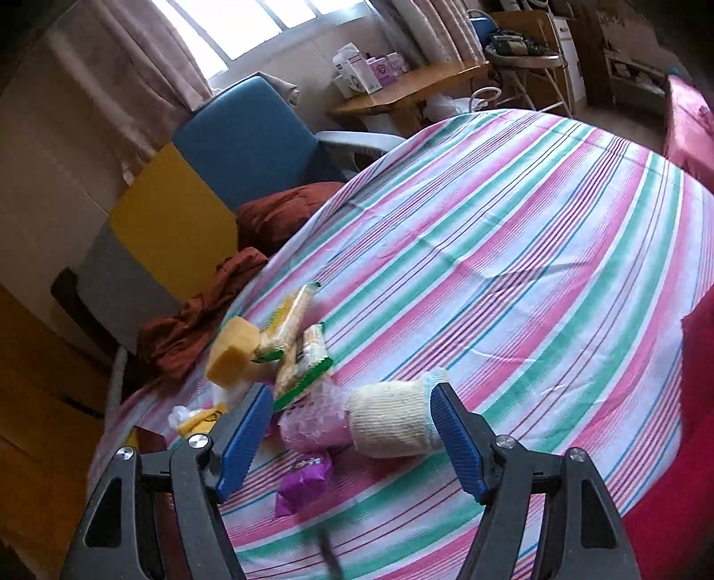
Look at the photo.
Pick the farther one: the surface at (174, 465) or the surface at (415, 360). Answer: the surface at (415, 360)
Which of these is closer to the viewer: the surface at (262, 523) or the surface at (381, 421)? Answer: the surface at (381, 421)
What depth would a depth sensor at the camera report for the surface at (469, 226)? Answer: 26.9 centimeters
how far away is the surface at (332, 536) from the camera in this shot Answer: 16.0 centimeters
depth of the surface at (292, 427) Answer: 20.1 centimeters
What is the true 3D distance from the surface at (262, 523) to the surface at (332, 536)? Answer: 7.7 centimeters
Estimate the real-world distance between the surface at (415, 360) and the surface at (469, 226). Answer: 16.0 centimeters
Tell me how far it is between the surface at (292, 427) and the surface at (174, 465). Answer: 15.2 centimeters
